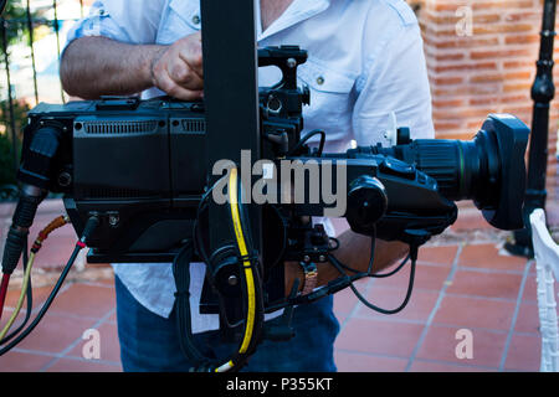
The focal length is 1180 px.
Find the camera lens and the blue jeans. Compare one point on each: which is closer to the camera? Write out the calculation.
Camera lens: pixel (476, 168), depth ≈ 161.1 cm
Blue jeans: pixel (270, 356), depth ≈ 215.6 cm
Comparison: 161.1 < 215.6
Answer: camera lens
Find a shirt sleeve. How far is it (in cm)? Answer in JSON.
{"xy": [394, 87], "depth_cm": 198.4}
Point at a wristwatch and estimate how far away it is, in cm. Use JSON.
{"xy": [309, 277], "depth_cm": 174.6}
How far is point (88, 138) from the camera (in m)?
1.521
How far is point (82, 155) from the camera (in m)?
1.523
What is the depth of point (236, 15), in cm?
137.9
